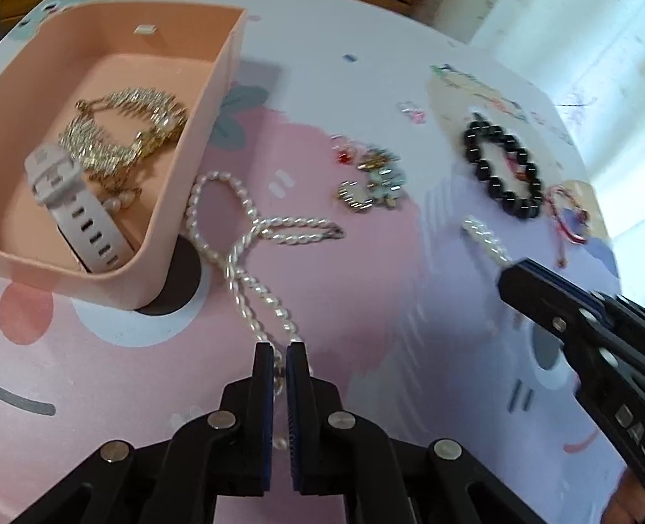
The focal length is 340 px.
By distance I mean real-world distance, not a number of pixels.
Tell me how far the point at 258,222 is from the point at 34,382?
131mm

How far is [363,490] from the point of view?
54mm

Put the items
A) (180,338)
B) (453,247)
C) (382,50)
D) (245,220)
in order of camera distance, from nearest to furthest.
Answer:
(180,338) → (245,220) → (453,247) → (382,50)

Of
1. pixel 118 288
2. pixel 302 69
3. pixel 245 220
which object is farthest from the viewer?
pixel 302 69

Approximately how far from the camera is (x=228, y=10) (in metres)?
0.157

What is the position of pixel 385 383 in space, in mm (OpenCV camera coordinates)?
(31, 57, 152)

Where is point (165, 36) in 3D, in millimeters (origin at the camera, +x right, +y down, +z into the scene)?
(-96, -149, 169)

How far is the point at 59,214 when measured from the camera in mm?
82

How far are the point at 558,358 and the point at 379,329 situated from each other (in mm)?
155

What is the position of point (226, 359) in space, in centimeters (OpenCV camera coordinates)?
(-3.9, 4.1, 13.5)

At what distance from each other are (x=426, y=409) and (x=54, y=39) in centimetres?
30.7

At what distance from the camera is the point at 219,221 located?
0.156 metres

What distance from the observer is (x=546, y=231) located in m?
0.240

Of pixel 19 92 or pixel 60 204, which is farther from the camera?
pixel 19 92

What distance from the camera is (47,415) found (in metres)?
0.099

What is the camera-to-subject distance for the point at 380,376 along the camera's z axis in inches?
6.02

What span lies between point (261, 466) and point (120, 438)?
84 mm

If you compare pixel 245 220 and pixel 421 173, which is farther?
pixel 421 173

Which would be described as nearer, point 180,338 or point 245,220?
point 180,338

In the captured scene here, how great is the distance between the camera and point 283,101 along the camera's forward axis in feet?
0.653

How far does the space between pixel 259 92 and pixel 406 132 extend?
0.102 meters

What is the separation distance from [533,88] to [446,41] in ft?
0.517

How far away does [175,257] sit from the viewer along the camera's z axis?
14.4cm
